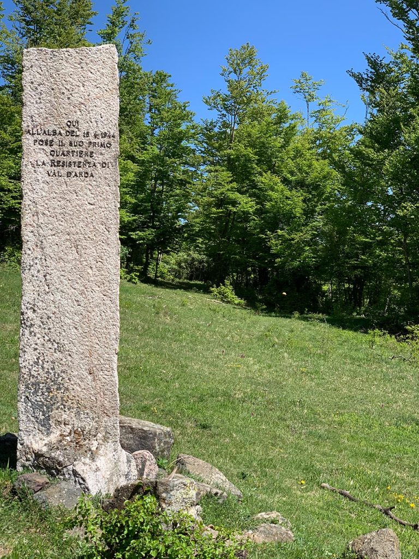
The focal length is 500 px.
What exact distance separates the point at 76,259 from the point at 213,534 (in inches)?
133

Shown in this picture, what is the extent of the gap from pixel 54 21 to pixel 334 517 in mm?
42735

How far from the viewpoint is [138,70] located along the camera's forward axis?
4409 centimetres

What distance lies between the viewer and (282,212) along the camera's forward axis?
1431 inches

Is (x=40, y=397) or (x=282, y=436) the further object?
(x=282, y=436)

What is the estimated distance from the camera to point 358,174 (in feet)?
99.5

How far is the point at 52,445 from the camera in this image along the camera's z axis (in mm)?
5926

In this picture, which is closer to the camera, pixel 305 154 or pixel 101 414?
pixel 101 414

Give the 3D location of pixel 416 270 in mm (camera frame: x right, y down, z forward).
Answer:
(11861, -516, 28469)

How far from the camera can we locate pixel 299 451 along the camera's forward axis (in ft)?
32.5

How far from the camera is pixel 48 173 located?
603 cm

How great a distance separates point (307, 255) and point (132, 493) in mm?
30809

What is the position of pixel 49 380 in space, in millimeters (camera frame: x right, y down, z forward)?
(-1916, 1204, 5945)

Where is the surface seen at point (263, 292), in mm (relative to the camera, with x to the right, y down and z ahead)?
(4315, 1062, 39500)

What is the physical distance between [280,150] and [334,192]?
6.27m

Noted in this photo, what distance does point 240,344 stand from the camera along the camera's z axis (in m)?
18.6

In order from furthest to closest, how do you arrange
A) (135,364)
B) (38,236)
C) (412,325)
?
(412,325) > (135,364) > (38,236)

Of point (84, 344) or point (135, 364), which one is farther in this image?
point (135, 364)

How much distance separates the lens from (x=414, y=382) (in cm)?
1631

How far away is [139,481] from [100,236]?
2.84m

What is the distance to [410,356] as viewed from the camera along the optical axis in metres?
19.7

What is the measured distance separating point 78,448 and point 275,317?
891 inches

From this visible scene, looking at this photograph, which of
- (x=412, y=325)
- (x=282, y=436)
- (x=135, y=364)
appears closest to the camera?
(x=282, y=436)
